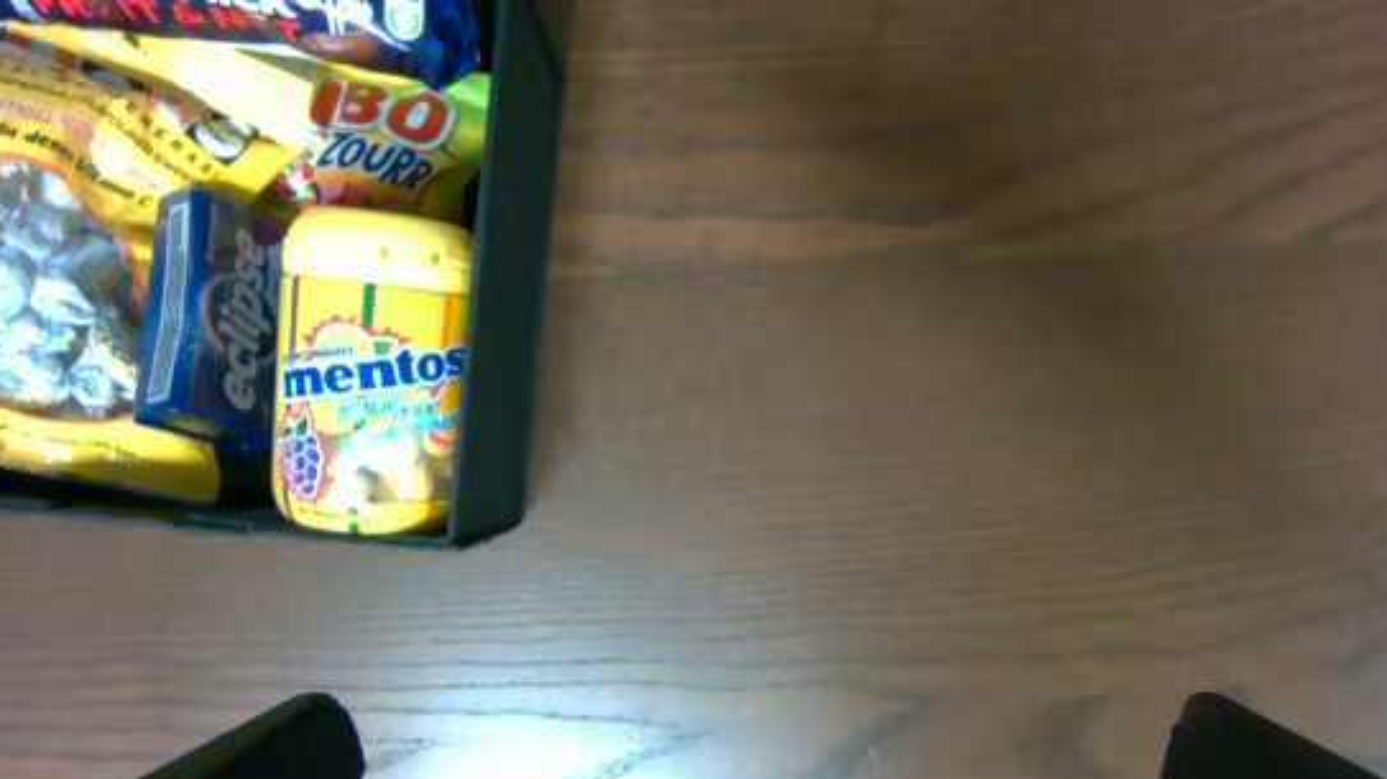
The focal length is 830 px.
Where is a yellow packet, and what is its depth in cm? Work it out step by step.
Pixel: (77, 149)
Edge pixels: (39, 471), (119, 88)
Size in pixels = √((119 − 39)² + (471 − 88)²) = 391 px
True size ≈ 12.2 cm
Distance from the camera = focal length × true size / size in pixels = 830 × 12.2 / 391 = 25.9 cm
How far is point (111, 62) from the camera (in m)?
0.257
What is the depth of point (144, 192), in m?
0.260
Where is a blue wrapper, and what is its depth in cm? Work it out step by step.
Pixel: (218, 246)
Edge pixels: (201, 439), (224, 197)
Size in pixels = √((224 − 201)² + (439 − 197)²) = 243 px
True size ≈ 7.7 cm
Distance from the camera = focal length × true size / size in pixels = 830 × 7.7 / 243 = 26.3 cm
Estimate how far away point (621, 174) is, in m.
0.325
